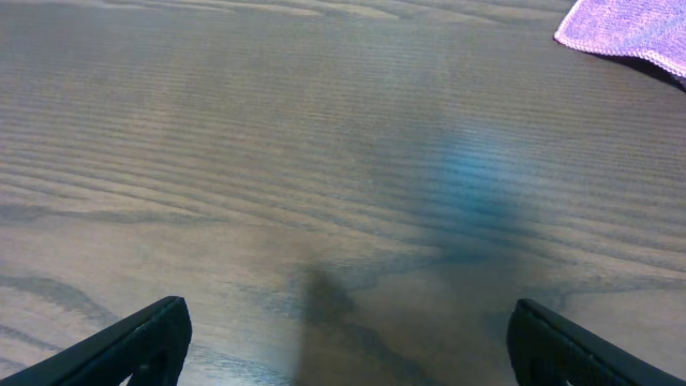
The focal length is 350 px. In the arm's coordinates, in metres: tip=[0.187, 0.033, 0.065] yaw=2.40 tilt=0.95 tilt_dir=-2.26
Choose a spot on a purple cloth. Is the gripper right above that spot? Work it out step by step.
Purple cloth: at (635, 28)
Spot straight below the gripper: (355, 342)
Gap right in the picture: about 0.197 m
Gap up in the picture: about 0.199 m
Picture right, in the arm's axes = (cos(yaw), sin(yaw)) = (cos(2.40), sin(2.40)) = (-0.737, 0.675)
Picture up, in the arm's axes = (-sin(yaw), cos(yaw)) = (-0.675, -0.737)
Move = gap right * picture right + gap up * picture up = 0.197 * (-0.737, 0.675) + 0.199 * (-0.675, -0.737) = (-0.280, -0.014) m
Target = tip + move = (0.187, 0.033) + (-0.280, -0.014) = (-0.093, 0.019) m
Length of the move = sqrt((-0.280)^2 + (-0.014)^2) = 0.280 m
Lined up (within 0.02 m)? 0.280 >= 0.02, so no
